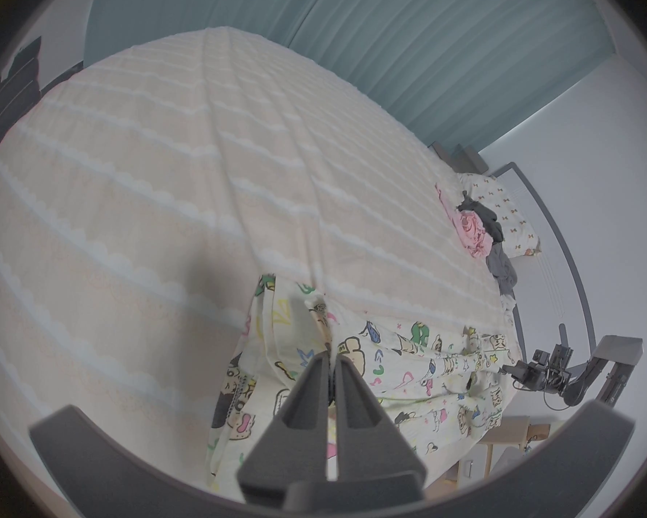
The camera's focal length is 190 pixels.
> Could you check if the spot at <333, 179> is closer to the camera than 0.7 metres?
Yes.
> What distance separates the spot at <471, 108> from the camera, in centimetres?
About 93.8 centimetres.
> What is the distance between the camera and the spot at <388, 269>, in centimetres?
About 28.6 centimetres.
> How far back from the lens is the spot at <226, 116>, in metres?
About 0.235 metres.
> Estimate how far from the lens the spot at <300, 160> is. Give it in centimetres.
About 27.0 centimetres.
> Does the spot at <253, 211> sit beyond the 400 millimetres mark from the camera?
No.
